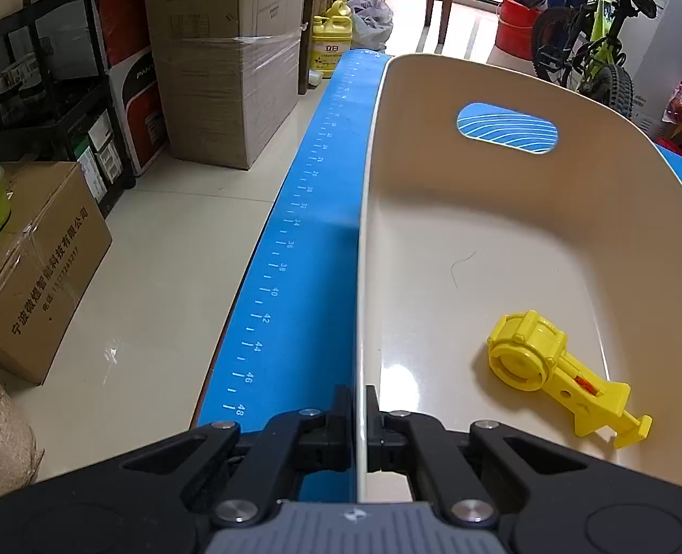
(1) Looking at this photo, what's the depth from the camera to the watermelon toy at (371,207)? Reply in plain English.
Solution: I don't see any watermelon toy in this image.
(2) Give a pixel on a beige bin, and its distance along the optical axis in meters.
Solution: (464,248), 0.287 m
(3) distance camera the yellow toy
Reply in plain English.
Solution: The camera is 0.197 m from the yellow toy.
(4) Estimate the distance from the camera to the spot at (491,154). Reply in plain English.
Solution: I'd say 0.280 m.
